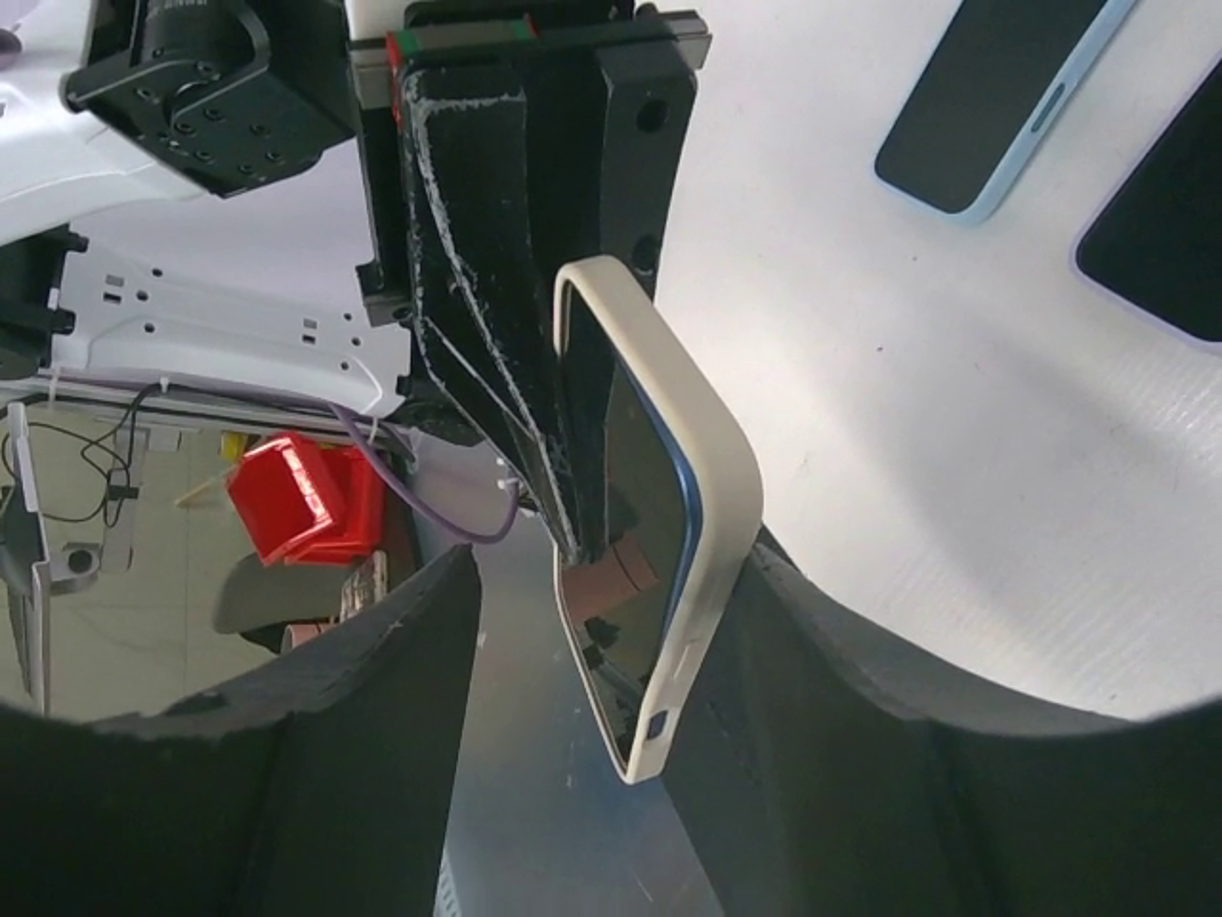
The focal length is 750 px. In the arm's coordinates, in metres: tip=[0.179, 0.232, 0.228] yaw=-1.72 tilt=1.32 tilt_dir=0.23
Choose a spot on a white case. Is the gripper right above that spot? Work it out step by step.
White case: pixel (707, 430)
Spot straight below the gripper: (647, 559)
Gap right in the picture ≈ 0.032 m
Gap up in the picture ≈ 0.018 m
Picture right, in the arm's axes = (cos(yaw), sin(yaw)) = (cos(-1.72), sin(-1.72)) = (-0.149, -0.989)
Picture up, in the arm's axes = (-sin(yaw), cos(yaw)) = (0.989, -0.149)
Move = gap right × picture right + gap up × picture up = 0.032 × (-0.149, -0.989) + 0.018 × (0.989, -0.149) = (0.013, -0.034) m
New position = tip + move = (0.179, 0.232) + (0.013, -0.034) = (0.192, 0.198) m
Length of the move = √(0.013² + (-0.034)²) = 0.036 m
Lined up (within 0.02 m)? 0.036 ≥ 0.02, so no
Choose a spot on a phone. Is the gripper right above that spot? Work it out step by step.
Phone: pixel (1007, 65)
Spot straight below the gripper: (647, 559)
Gap right in the picture ≈ 0.003 m
Gap up in the picture ≈ 0.219 m
Picture right, in the arm's axes = (cos(yaw), sin(yaw)) = (cos(-1.72), sin(-1.72)) = (-0.149, -0.989)
Picture up, in the arm's axes = (-sin(yaw), cos(yaw)) = (0.989, -0.149)
Move = gap right × picture right + gap up × picture up = 0.003 × (-0.149, -0.989) + 0.219 × (0.989, -0.149) = (0.216, -0.036) m
New position = tip + move = (0.179, 0.232) + (0.216, -0.036) = (0.395, 0.196) m
Length of the move = √(0.216² + (-0.036)²) = 0.219 m
Lined up (within 0.02 m)? 0.219 ≥ 0.02, so no
